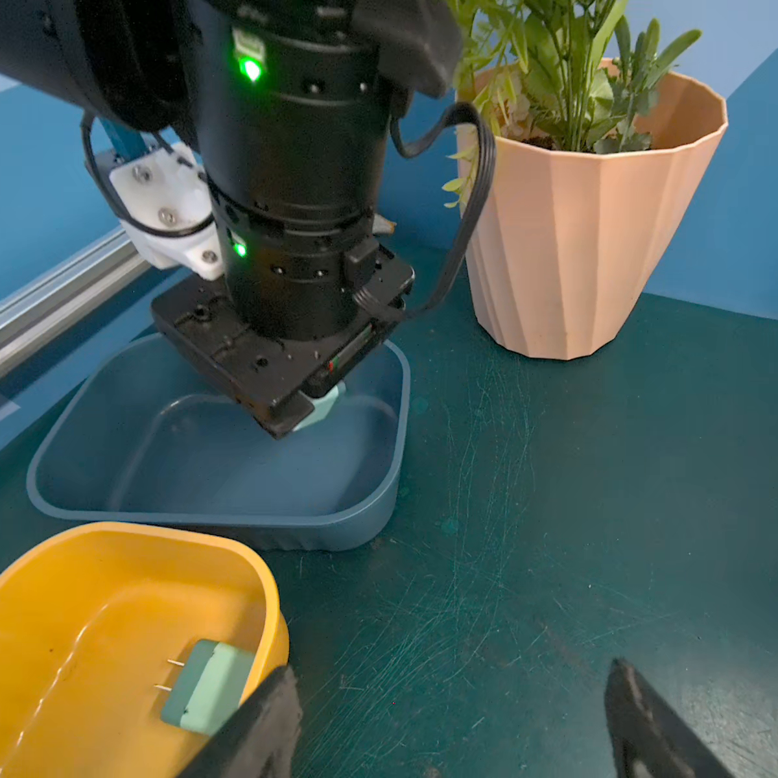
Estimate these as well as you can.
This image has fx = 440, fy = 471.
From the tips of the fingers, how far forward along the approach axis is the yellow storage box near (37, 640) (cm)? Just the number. 9.8
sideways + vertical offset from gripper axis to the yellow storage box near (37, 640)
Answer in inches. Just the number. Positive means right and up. -8.9, -4.9
